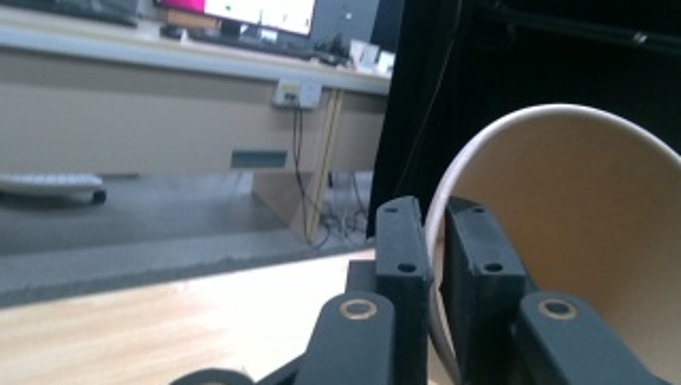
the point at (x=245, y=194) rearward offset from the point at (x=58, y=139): 1.02 m
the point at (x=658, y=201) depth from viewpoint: 0.15 m
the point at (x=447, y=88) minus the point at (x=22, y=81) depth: 0.32 m
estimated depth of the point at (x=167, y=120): 1.54 m
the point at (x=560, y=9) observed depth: 1.38 m
